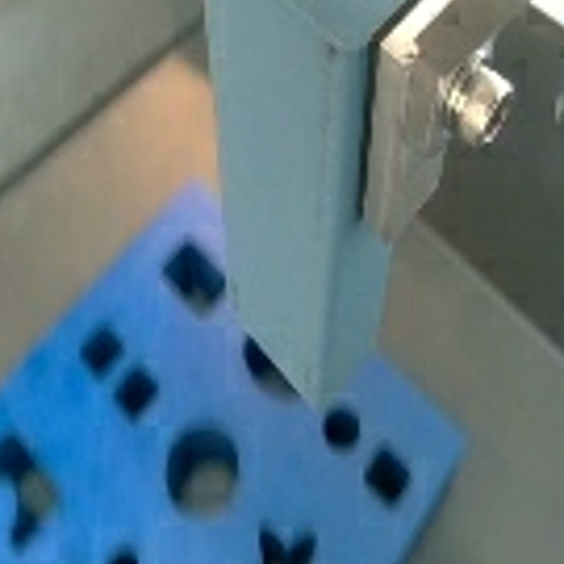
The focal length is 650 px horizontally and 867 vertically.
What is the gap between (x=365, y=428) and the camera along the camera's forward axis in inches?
15.09

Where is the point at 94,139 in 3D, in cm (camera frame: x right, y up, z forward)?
(-16.0, 9.1, 55.2)

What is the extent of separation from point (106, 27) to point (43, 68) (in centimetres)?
6.2

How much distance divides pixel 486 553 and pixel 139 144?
1.171ft

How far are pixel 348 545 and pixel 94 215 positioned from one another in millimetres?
288

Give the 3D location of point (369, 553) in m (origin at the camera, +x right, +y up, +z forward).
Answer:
(0.047, -0.110, 0.353)

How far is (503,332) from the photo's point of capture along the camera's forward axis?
0.465m

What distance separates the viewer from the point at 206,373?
0.398 meters

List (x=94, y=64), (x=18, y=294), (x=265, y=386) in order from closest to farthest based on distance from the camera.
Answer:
(x=265, y=386), (x=18, y=294), (x=94, y=64)

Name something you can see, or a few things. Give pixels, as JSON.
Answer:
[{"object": "block", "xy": [302, 144]}]

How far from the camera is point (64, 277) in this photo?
493 mm

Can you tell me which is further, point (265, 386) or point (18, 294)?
point (18, 294)

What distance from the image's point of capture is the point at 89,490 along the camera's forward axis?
0.366 metres

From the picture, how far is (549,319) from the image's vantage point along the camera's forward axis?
1.473 ft

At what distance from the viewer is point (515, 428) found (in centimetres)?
43.4

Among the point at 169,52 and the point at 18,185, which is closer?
the point at 18,185

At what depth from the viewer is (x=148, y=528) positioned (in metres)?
0.359

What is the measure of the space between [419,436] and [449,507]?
2.22 inches
